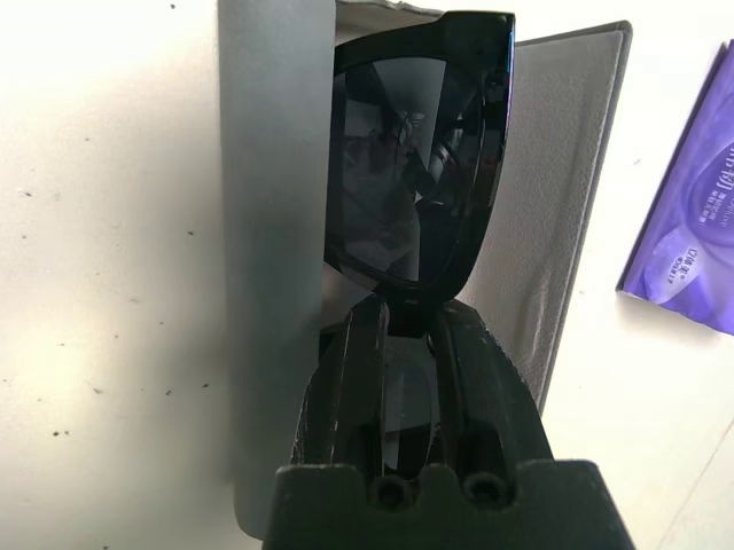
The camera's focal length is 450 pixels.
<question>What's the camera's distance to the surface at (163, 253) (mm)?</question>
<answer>119 mm</answer>
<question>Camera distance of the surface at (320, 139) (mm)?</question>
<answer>102 mm</answer>
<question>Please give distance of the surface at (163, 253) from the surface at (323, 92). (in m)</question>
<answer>0.059 m</answer>
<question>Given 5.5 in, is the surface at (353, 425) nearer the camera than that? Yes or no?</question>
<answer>yes</answer>
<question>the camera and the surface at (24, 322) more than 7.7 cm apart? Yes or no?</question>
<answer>yes</answer>
